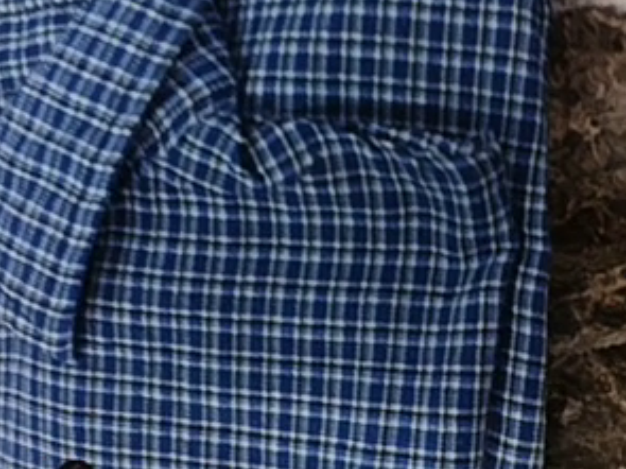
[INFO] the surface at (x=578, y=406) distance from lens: 15.4 centimeters
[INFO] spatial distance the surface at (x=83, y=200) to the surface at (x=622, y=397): 12.8 centimeters
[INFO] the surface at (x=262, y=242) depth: 15.9 centimeters
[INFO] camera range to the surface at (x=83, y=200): 15.9 centimeters
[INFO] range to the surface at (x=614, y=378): 15.1 centimeters
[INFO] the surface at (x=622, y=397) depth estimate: 15.0 centimeters
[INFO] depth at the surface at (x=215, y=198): 16.0 centimeters
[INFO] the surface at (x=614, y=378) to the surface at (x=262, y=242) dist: 8.4 centimeters
